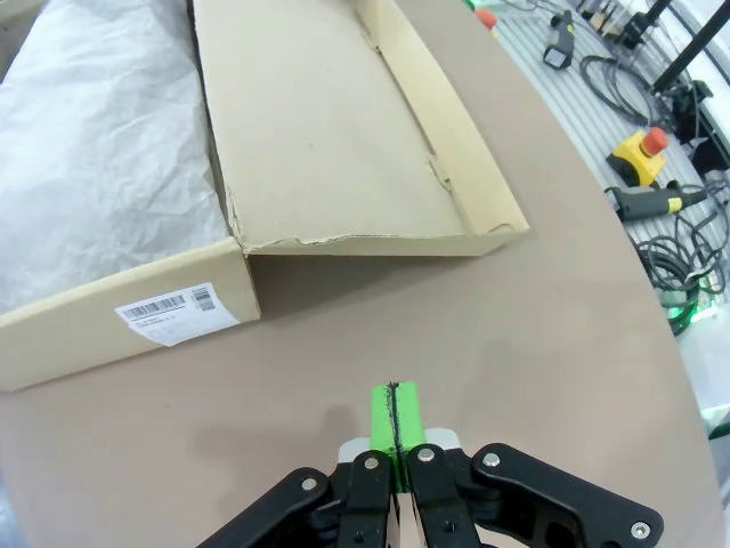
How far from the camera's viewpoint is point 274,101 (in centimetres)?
21.8

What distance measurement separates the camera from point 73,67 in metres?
0.205

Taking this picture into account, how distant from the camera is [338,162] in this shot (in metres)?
0.237

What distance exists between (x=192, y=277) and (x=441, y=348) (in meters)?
0.184

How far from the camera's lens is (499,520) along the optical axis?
9.3cm

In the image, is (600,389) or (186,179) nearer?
(186,179)

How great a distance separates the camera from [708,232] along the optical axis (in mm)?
561

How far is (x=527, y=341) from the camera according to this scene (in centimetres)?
30.8

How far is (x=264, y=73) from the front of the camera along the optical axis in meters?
0.222

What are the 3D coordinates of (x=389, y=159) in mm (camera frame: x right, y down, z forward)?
(11, -99, 287)

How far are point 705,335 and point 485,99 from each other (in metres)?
0.403

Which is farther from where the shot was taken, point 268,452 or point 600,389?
point 600,389

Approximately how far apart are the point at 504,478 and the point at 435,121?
1.053 feet

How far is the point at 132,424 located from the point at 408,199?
9.63 inches

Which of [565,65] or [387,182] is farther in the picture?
[565,65]

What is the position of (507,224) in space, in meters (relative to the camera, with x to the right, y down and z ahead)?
(0.103, -0.056, 0.305)

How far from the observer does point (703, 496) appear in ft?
0.975

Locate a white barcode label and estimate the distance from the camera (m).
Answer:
(171,309), 0.190 m
